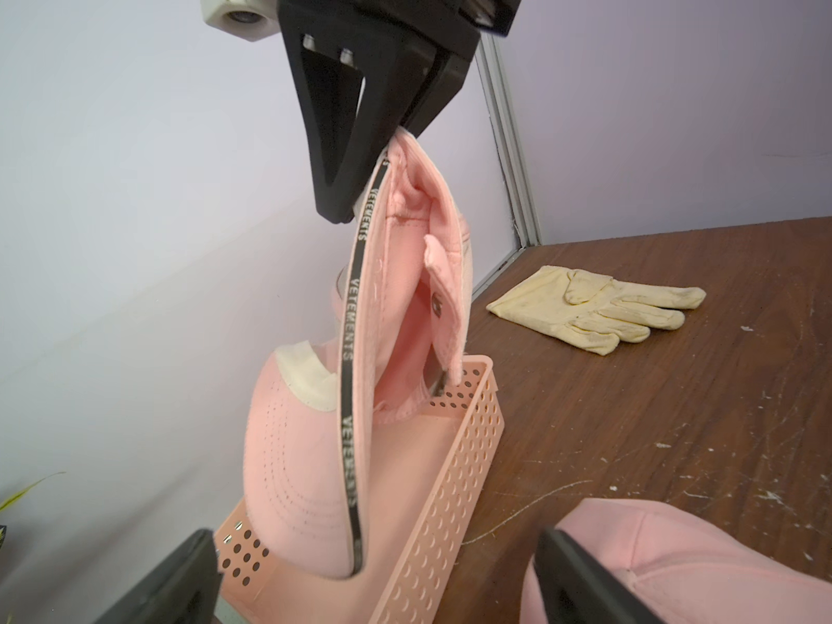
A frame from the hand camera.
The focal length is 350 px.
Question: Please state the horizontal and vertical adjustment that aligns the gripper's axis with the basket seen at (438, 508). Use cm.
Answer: It's 5.2 cm to the right and 14.1 cm down in the gripper's frame.

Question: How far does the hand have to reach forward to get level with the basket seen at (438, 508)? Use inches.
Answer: Estimated 4.8 in.

